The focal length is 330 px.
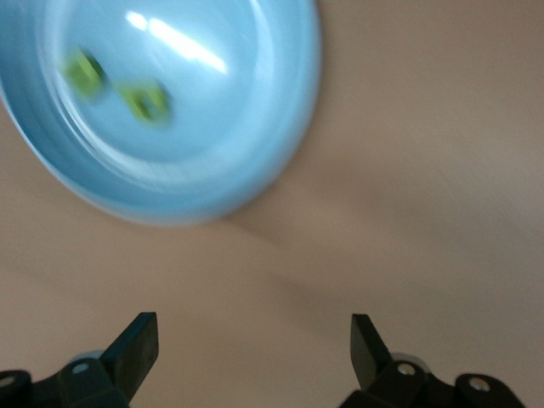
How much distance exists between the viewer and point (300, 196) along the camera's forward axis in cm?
22.5

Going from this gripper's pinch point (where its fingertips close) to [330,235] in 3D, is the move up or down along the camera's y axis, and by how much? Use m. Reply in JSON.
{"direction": "up", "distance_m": 0.043}

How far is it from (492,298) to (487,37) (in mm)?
169

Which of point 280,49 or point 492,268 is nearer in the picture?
point 280,49

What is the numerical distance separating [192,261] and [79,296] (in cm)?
10.7

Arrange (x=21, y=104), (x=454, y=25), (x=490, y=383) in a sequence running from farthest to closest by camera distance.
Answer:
1. (x=21, y=104)
2. (x=454, y=25)
3. (x=490, y=383)

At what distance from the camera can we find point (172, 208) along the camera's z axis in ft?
0.710

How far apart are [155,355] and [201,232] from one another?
105 millimetres

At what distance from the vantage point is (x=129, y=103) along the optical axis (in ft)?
0.698

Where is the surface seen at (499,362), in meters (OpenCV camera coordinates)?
(0.166, 0.114, 0.241)

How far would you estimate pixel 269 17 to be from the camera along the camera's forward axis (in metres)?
0.186

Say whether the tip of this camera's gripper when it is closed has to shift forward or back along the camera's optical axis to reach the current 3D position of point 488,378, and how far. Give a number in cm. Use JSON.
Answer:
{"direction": "back", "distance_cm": 6.8}

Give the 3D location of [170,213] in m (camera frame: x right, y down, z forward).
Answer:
(-0.068, 0.004, 0.216)

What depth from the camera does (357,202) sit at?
8.72 inches

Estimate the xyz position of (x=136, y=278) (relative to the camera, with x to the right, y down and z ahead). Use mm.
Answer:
(-109, 56, 259)

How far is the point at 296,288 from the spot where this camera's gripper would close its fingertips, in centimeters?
8.4

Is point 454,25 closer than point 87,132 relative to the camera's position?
Yes

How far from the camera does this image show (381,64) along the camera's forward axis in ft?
0.646

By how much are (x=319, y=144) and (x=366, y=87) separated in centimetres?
4.4

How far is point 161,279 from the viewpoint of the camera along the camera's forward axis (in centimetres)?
25.7

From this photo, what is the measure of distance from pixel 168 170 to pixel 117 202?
0.040m

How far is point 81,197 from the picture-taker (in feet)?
0.808

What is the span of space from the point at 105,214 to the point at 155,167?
62mm

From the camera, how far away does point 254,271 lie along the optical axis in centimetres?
24.5

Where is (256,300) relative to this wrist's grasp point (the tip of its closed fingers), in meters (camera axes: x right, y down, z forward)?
(-0.004, 0.009, 0.087)

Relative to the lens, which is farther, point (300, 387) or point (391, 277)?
point (300, 387)

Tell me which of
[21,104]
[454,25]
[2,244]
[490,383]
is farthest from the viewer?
[2,244]
